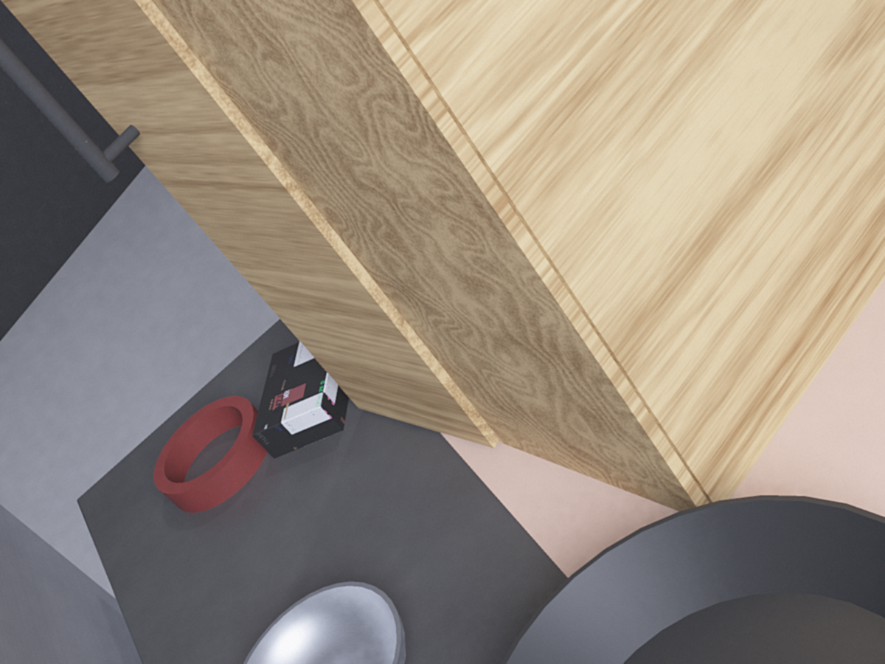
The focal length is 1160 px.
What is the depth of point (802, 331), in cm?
62.7
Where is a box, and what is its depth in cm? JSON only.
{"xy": [298, 403], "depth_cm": 85.9}
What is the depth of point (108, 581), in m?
2.38
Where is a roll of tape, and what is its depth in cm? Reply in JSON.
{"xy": [194, 443], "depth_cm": 94.1}
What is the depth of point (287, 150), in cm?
59.7
